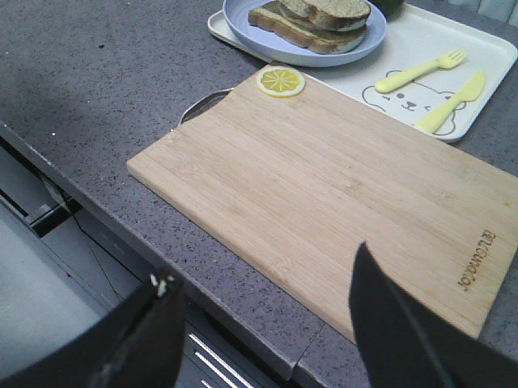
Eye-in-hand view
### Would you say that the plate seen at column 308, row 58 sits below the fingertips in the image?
No.

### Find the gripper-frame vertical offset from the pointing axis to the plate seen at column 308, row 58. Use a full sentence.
In the eye-in-hand camera, the up/down gap between the gripper's aim and the plate seen at column 308, row 58 is 1.7 inches up.

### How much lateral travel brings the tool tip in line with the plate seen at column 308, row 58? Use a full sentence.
The TCP must translate sideways to align with the plate seen at column 308, row 58, by 2.2 inches to the right.

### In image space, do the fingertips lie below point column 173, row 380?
No.

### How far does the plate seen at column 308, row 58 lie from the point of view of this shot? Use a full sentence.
The camera sees the plate seen at column 308, row 58 at a depth of 18.9 inches.

